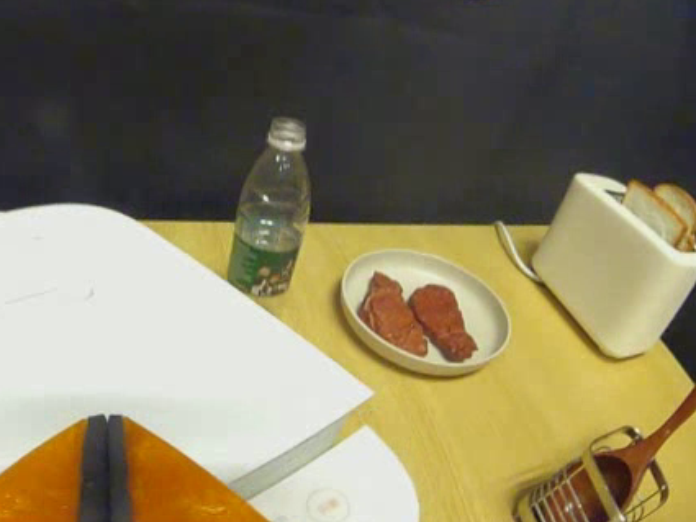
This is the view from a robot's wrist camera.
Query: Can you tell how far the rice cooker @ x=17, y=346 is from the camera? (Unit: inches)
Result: approx. 6.7 in
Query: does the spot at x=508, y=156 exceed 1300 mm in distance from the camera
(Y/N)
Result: N
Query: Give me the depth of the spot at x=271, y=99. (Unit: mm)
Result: approx. 611 mm
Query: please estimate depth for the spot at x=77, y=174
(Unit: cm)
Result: approx. 58.9 cm
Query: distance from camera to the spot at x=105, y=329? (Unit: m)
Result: approx. 0.193 m
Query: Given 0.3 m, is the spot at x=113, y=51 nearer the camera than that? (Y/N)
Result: N
